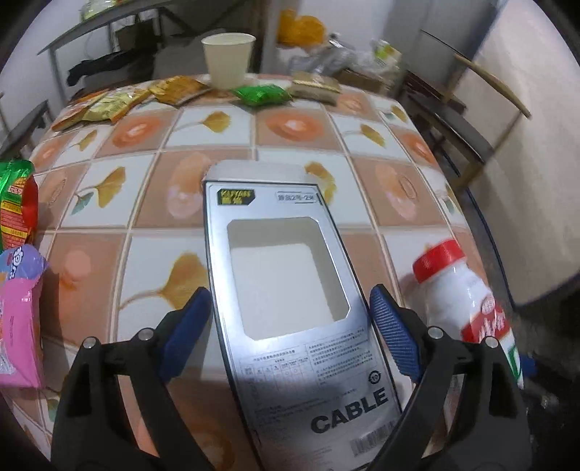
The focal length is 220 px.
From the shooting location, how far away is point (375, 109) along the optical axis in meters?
0.33

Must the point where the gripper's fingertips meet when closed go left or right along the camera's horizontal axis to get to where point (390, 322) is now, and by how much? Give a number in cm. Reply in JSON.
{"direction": "right", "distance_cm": 4.6}

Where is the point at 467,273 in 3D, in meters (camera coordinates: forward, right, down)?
(0.110, 0.115, 0.028)

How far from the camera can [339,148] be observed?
0.24 m

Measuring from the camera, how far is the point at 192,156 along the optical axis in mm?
194

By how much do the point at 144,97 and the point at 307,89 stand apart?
26.0 cm

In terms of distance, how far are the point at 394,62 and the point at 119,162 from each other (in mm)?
1720

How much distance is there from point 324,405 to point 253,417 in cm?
3.3

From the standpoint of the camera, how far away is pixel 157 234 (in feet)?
0.48

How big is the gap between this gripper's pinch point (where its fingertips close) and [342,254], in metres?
0.04

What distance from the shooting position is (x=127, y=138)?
20.0cm

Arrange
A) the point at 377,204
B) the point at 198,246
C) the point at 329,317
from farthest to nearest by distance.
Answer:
the point at 377,204 → the point at 198,246 → the point at 329,317

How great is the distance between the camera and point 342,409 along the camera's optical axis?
80 mm

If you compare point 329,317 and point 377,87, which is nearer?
point 329,317

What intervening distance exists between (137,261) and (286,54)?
158.5 centimetres

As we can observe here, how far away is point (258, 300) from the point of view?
0.11 metres

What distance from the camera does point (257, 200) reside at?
0.14 meters

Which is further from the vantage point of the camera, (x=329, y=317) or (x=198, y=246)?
(x=198, y=246)

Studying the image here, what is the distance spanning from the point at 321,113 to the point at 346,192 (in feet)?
0.49

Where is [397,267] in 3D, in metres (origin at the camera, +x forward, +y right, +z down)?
(0.164, 0.086, 0.029)

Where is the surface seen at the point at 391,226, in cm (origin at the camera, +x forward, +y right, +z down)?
(18.6, 8.9, -0.4)

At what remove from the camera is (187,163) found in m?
0.19

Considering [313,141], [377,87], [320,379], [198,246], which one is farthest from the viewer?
[377,87]

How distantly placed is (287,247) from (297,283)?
0.076 feet

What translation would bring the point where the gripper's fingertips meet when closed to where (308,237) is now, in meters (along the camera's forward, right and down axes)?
(0.008, 0.011, -0.030)

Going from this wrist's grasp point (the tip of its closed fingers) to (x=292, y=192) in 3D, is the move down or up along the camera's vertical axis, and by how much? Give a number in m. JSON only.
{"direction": "up", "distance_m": 0.061}

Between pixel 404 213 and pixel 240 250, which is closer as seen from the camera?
pixel 240 250
